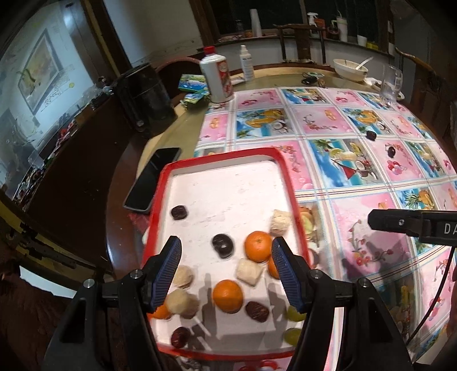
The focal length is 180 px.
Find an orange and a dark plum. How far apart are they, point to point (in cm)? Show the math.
Orange: at (258, 246), depth ≈ 18.9 cm
Dark plum: at (223, 245), depth ≈ 20.5 cm
Offset across the image ≈ 3.9 cm
Depth offset = 20.5 − 18.9 = 1.6 cm
Distance = √(offset across the image² + depth offset²) = √(3.9² + 1.6²) = 4.2 cm
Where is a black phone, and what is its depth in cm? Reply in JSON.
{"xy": [153, 175], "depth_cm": 33.9}
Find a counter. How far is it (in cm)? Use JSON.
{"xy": [286, 74], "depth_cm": 58.3}
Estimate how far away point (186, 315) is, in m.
0.18
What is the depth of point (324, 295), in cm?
5.7
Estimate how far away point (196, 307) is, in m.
0.18
